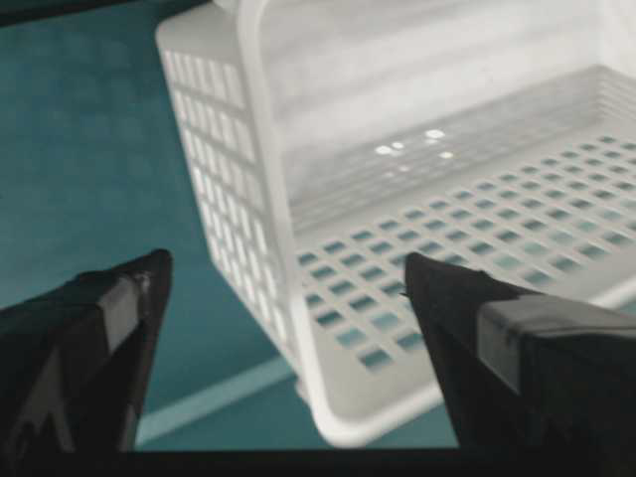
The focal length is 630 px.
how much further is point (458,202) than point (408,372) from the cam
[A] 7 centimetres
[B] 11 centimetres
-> B
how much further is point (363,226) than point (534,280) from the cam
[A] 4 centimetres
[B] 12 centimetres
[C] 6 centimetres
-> C
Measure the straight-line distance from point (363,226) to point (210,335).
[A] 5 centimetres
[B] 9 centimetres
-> B
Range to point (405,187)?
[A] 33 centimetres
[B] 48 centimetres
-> A
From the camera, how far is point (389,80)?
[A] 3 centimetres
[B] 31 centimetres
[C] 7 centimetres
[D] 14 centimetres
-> B
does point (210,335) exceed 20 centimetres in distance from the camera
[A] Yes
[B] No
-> A
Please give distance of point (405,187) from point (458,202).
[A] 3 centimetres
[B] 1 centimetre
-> A
